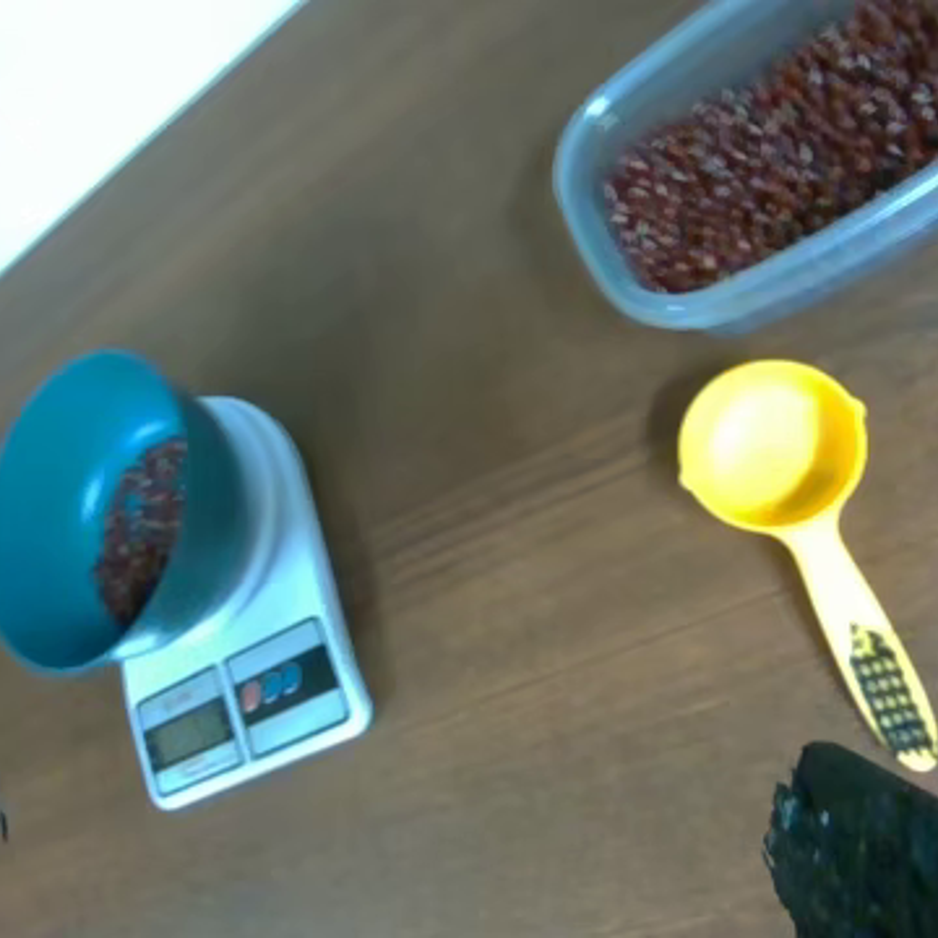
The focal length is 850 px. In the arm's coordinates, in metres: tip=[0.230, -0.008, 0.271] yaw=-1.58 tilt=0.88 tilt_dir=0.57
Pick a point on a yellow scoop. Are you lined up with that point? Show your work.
Yellow scoop: pixel (775, 420)
Spot straight below the gripper: (795, 729)
Offset right in the picture ≈ 0.010 m (as if seen from straight overhead; perspective puts the point's pixel left of the landing spot)
Offset up in the picture ≈ 0.115 m
Picture right, in the arm's axes = (cos(yaw), sin(yaw)) = (cos(-1.58), sin(-1.58)) = (-0.009, -1.000)
Picture up, in the arm's axes = (-sin(yaw), cos(yaw)) = (1.000, -0.009)
Move = offset right * picture right + offset up * picture up = 0.010 * (-0.009, -1.000) + 0.115 * (1.000, -0.009) = (0.115, -0.011) m
Target = tip + move = (0.230, -0.008) + (0.115, -0.011) = (0.345, -0.019) m
Length of the move = sqrt(0.115^2 + (-0.011)^2) = 0.116 m
Lined up (within 0.02 m)? 0.116 >= 0.02, so no
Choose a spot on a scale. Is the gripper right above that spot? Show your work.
Scale: pixel (248, 699)
Spot straight below the gripper: (795, 729)
Offset right in the picture ≈ -0.263 m
Offset up in the picture ≈ 0.011 m
Picture right, in the arm's axes = (cos(yaw), sin(yaw)) = (cos(-1.58), sin(-1.58)) = (-0.009, -1.000)
Picture up, in the arm's axes = (-sin(yaw), cos(yaw)) = (1.000, -0.009)
Move = offset right * picture right + offset up * picture up = -0.263 * (-0.009, -1.000) + 0.011 * (1.000, -0.009) = (0.013, 0.263) m
Target = tip + move = (0.230, -0.008) + (0.013, 0.263) = (0.243, 0.255) m
Length of the move = sqrt(0.013^2 + 0.263^2) = 0.263 m
Lined up (within 0.02 m)? 0.263 >= 0.02, so no
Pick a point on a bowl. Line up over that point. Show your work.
Bowl: pixel (102, 407)
Spot straight below the gripper: (795, 729)
Offset right in the picture ≈ -0.335 m
Offset up in the picture ≈ 0.171 m
Picture right, in the arm's axes = (cos(yaw), sin(yaw)) = (cos(-1.58), sin(-1.58)) = (-0.009, -1.000)
Picture up, in the arm's axes = (-sin(yaw), cos(yaw)) = (1.000, -0.009)
Move = offset right * picture right + offset up * picture up = -0.335 * (-0.009, -1.000) + 0.171 * (1.000, -0.009) = (0.174, 0.333) m
Target = tip + move = (0.230, -0.008) + (0.174, 0.333) = (0.404, 0.325) m
Length of the move = sqrt(0.174^2 + 0.333^2) = 0.376 m
Lined up already (within 0.02 m)? 0.376 >= 0.02, so no
